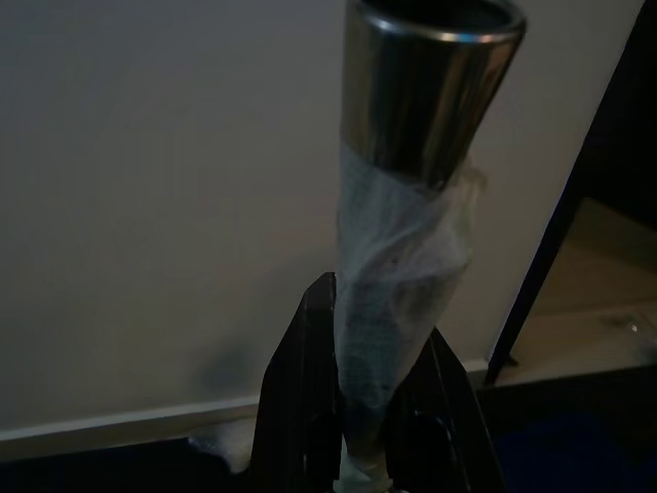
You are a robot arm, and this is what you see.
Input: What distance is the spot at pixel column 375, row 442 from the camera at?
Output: 73 mm
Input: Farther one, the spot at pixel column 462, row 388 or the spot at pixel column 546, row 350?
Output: the spot at pixel column 546, row 350
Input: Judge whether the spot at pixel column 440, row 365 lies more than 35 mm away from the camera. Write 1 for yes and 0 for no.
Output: 1
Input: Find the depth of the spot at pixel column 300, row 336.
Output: 73 mm
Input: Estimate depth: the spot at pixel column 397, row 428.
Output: 67 mm
